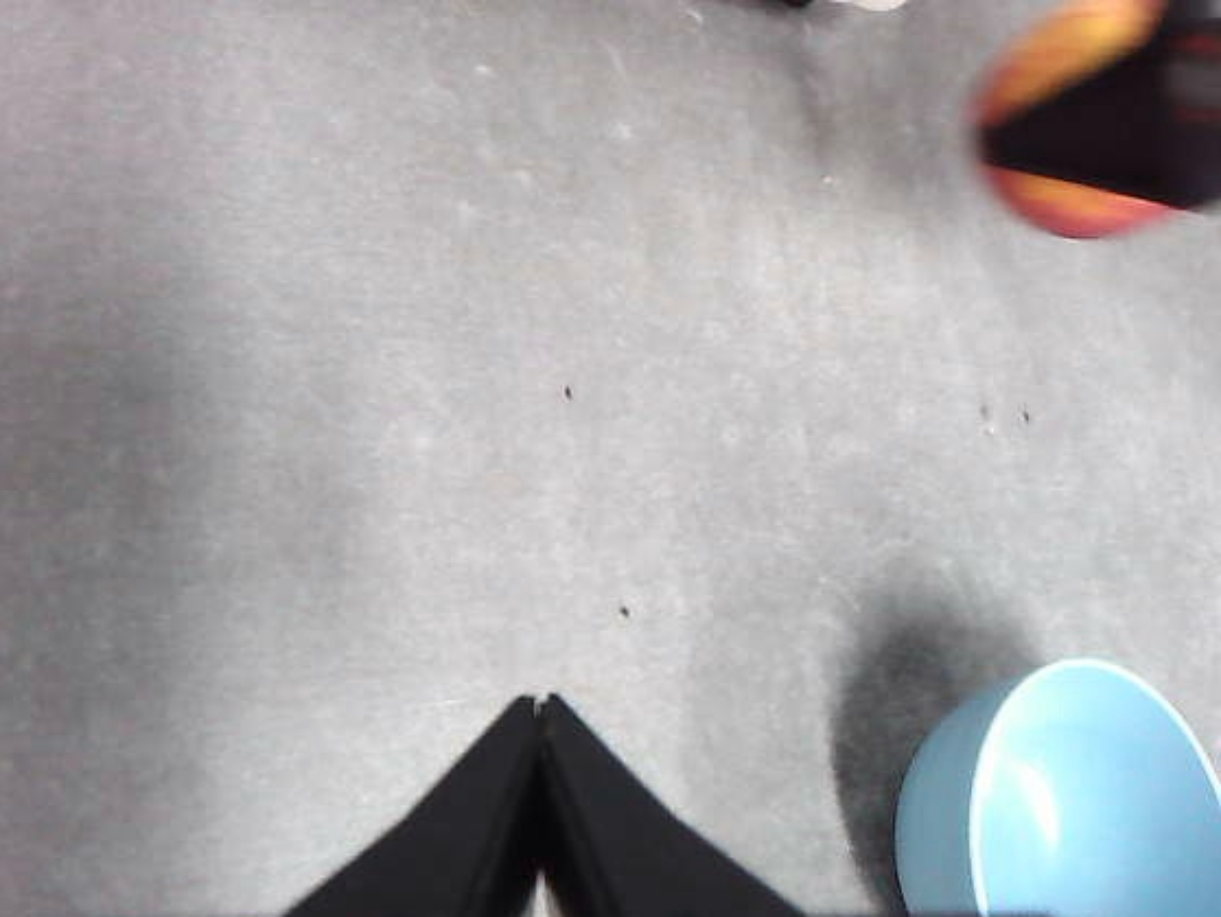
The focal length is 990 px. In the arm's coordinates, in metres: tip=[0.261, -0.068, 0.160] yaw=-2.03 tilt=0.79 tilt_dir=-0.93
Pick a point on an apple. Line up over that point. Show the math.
Apple: at (1075, 202)
Going straight down, the gripper lands at: (297, 818)
Gap right in the image ≈ 0.198 m
Gap up in the image ≈ 0.174 m
Image right, in the arm's axes = (cos(yaw), sin(yaw)) = (cos(-2.03), sin(-2.03)) = (-0.443, -0.896)
Image up, in the arm's axes = (-sin(yaw), cos(yaw)) = (0.896, -0.443)
Move = gap right × image right + gap up × image up = 0.198 × (-0.443, -0.896) + 0.174 × (0.896, -0.443) = (0.068, -0.254) m
Target = tip + move = (0.261, -0.068) + (0.068, -0.254) = (0.329, -0.322) m
Length of the move = √(0.068² + (-0.254)²) = 0.263 m
Already lined up (within 0.02 m)? 0.263 ≥ 0.02, so no
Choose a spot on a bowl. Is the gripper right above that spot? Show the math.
Bowl: at (1062, 808)
Going straight down, the gripper lands at: (297, 818)
Gap right in the image ≈ 0.267 m
Gap up in the image ≈ 0.005 m
Image right, in the arm's axes = (cos(yaw), sin(yaw)) = (cos(-2.03), sin(-2.03)) = (-0.443, -0.896)
Image up, in the arm's axes = (-sin(yaw), cos(yaw)) = (0.896, -0.443)
Move = gap right × image right + gap up × image up = 0.267 × (-0.443, -0.896) + 0.005 × (0.896, -0.443) = (-0.114, -0.241) m
Target = tip + move = (0.261, -0.068) + (-0.114, -0.241) = (0.147, -0.309) m
Length of the move = √((-0.114)² + (-0.241)²) = 0.267 m
Lined up (within 0.02 m)? 0.267 ≥ 0.02, so no
